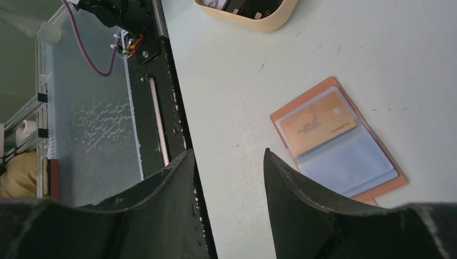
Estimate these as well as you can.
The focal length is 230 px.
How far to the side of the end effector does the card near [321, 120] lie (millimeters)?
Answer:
Right 123 mm
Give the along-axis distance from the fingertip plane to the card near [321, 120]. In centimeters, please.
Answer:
About 12.4 cm
